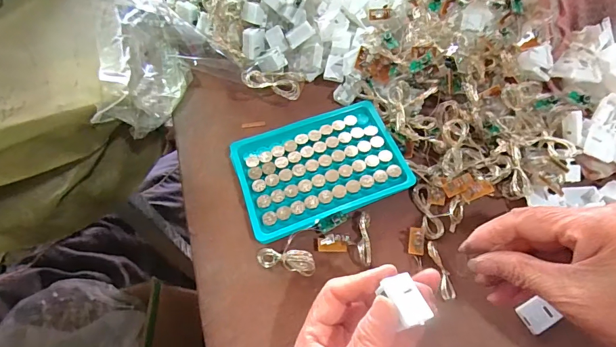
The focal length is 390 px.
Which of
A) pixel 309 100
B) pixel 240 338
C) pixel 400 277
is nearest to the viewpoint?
pixel 400 277

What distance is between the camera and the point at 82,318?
1.884ft

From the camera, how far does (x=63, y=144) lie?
0.36 meters

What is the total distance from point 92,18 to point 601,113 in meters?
0.48

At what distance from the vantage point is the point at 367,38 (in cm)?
37.3

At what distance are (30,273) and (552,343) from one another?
2.519 ft

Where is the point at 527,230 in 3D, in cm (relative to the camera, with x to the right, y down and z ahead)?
(12.2, 3.2, 21.9)

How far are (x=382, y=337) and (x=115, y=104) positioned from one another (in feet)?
0.95

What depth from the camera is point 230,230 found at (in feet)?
1.06

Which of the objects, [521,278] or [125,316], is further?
[125,316]

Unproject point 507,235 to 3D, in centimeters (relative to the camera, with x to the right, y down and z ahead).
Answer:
(11.5, 3.6, 22.8)

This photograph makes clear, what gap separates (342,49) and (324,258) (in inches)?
8.01

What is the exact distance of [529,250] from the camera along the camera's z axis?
0.23 meters

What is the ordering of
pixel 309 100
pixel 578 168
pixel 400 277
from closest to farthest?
pixel 400 277, pixel 578 168, pixel 309 100

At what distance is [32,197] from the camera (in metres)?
0.43

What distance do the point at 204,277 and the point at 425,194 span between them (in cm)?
18.5

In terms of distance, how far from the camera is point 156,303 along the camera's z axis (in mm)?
529

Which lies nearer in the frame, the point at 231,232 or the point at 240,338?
the point at 240,338

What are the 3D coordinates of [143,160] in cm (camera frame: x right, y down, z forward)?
(-19.5, -1.5, 46.9)

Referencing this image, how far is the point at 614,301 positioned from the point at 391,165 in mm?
163

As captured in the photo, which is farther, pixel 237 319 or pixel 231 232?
pixel 231 232

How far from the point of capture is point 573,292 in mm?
202

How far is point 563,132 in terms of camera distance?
0.32 meters
